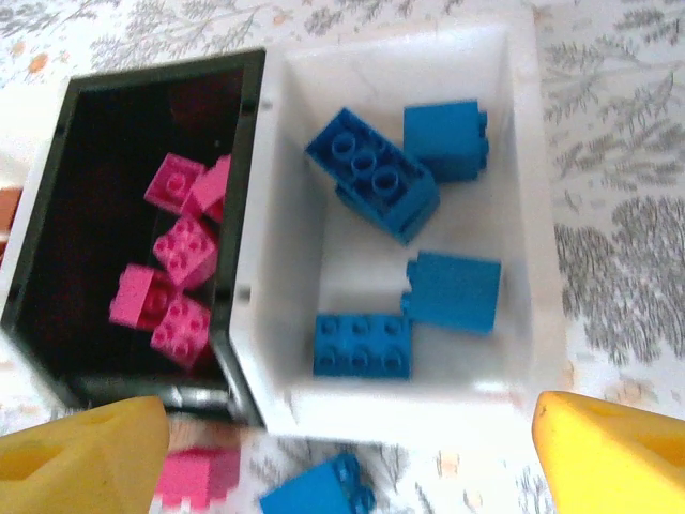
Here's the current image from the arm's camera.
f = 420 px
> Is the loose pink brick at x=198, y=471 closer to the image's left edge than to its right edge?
Yes.
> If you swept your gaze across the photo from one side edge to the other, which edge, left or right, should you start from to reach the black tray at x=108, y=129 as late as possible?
Right.
